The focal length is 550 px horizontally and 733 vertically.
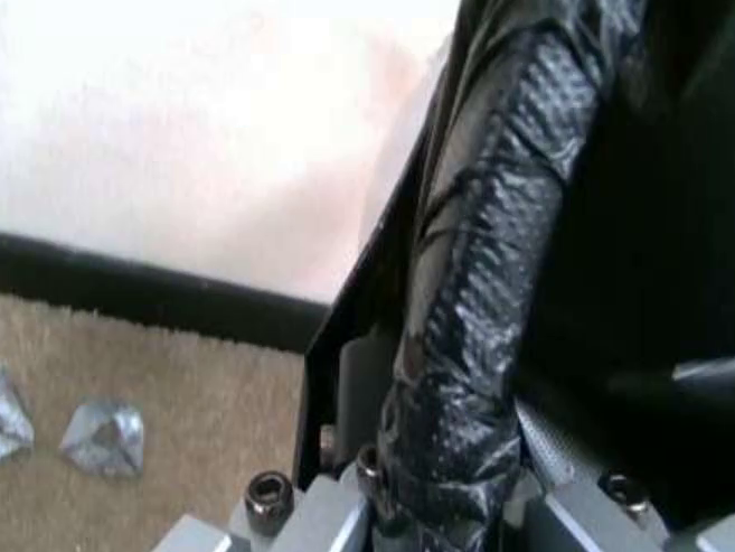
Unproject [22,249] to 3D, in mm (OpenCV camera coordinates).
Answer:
(-259, -15, 407)

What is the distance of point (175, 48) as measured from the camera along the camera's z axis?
13.40 inches

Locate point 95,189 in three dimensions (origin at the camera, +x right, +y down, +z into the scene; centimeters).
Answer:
(-19.3, -4.6, 38.7)

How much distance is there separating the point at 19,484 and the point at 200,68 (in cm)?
25.2

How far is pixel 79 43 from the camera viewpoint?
1.076ft

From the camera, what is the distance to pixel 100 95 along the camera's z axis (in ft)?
1.145

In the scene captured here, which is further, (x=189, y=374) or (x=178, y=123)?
(x=189, y=374)

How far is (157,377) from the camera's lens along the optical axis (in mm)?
457

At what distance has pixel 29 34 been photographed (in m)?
0.320

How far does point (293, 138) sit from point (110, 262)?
167 mm

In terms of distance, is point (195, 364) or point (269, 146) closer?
point (269, 146)

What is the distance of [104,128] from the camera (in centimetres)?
36.1

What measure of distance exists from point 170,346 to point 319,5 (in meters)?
0.260

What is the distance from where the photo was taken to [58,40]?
32.5 cm

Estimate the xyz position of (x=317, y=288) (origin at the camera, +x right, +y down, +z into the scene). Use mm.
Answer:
(-44, 8, 482)

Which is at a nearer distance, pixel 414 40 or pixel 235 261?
pixel 414 40

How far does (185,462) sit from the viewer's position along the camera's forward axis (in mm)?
434

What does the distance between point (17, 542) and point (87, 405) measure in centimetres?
8.8

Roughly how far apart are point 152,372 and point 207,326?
55mm

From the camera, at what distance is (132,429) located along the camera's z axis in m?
0.427

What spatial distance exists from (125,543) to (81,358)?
12.1 cm
